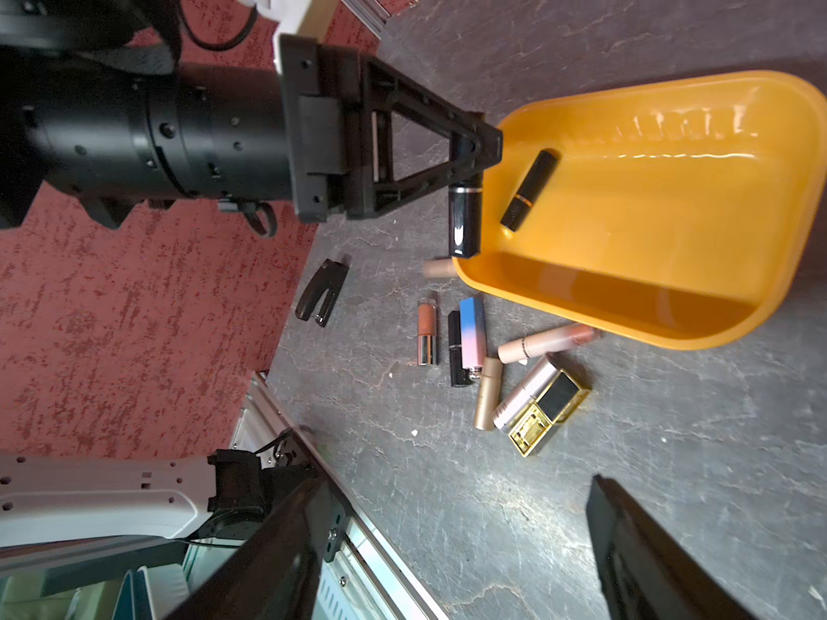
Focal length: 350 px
* **sideways move to the pale pink tube @ x=551, y=341:** right: 8.4 cm
* **gripper advance needed to reach the pale pink tube @ x=551, y=341:** 19.9 cm
